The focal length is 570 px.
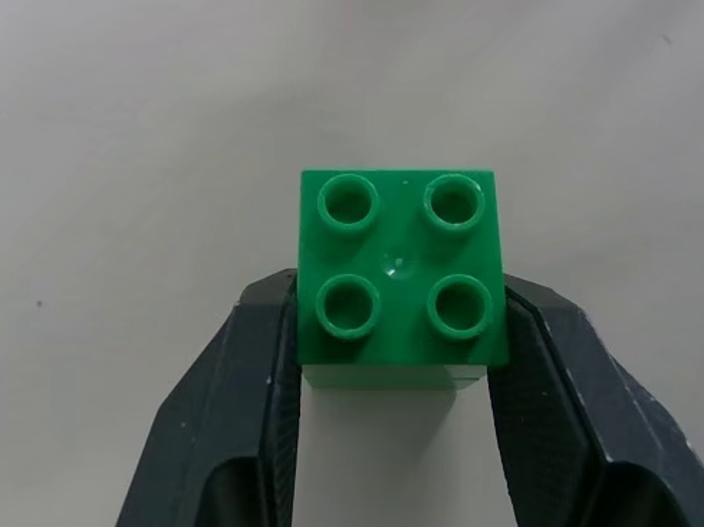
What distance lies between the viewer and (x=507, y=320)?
0.280 ft

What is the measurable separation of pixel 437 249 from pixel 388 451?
0.039 metres

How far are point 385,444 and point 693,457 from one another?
53 millimetres

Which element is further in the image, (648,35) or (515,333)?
(648,35)

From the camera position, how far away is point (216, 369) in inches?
2.73

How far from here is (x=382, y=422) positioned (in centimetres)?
10.3

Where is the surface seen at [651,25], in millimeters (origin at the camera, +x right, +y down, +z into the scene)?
(78, -62, 145)

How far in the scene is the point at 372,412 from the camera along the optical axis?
0.104 m

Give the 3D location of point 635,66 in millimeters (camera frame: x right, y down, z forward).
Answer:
(71, -50, 140)

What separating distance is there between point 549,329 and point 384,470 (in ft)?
0.142

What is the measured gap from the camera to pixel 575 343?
72mm

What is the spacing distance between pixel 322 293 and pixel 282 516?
3.0cm

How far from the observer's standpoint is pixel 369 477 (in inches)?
3.96

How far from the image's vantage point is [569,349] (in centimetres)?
7.1

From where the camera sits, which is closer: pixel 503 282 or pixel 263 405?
pixel 263 405

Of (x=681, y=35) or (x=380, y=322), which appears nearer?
(x=380, y=322)

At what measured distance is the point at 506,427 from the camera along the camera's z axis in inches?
3.52

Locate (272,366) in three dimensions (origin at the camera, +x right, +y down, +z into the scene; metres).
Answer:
(-0.010, 0.013, 0.069)

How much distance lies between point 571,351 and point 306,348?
37mm

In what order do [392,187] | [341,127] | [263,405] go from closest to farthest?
[263,405] → [392,187] → [341,127]

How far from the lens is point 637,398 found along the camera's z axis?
0.211 ft

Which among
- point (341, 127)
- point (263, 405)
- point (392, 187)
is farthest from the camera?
point (341, 127)
